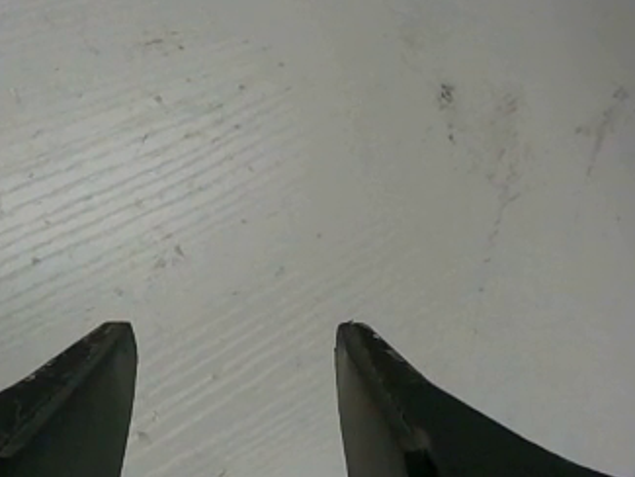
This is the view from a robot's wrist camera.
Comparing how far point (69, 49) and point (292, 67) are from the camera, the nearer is point (69, 49).
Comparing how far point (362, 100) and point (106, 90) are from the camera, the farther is point (362, 100).
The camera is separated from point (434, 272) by twenty-eight centimetres.
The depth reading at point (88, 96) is twenty-three centimetres.
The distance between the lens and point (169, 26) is twenty-five centimetres.
